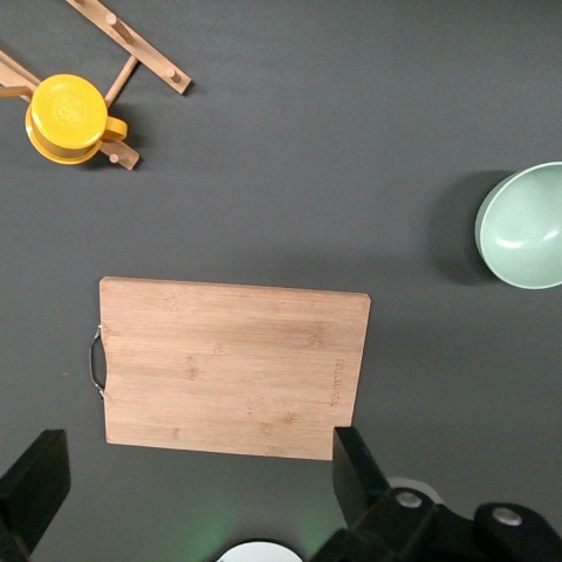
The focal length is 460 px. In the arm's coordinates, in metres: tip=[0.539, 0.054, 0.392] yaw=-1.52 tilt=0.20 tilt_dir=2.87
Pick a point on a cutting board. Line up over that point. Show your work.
Cutting board: pixel (233, 365)
Spot straight below the gripper: (242, 245)
Error right in the picture ≈ -0.013 m
Error up in the picture ≈ -0.154 m
Picture right, in the arm's axes = (cos(yaw), sin(yaw)) = (cos(-1.52), sin(-1.52)) = (0.051, -0.999)
Picture up, in the arm's axes = (-sin(yaw), cos(yaw)) = (0.999, 0.051)
Move = error right · picture right + error up · picture up = -0.013 · (0.051, -0.999) + (-0.154) · (0.999, 0.051) = (-0.155, 0.005) m
Goal = tip + move = (0.539, 0.054) + (-0.155, 0.005) = (0.384, 0.059) m
Length of the move = √((-0.155)² + 0.005²) = 0.155 m
Lined up before moving (within 0.02 m)? 0.155 ≥ 0.02, so no
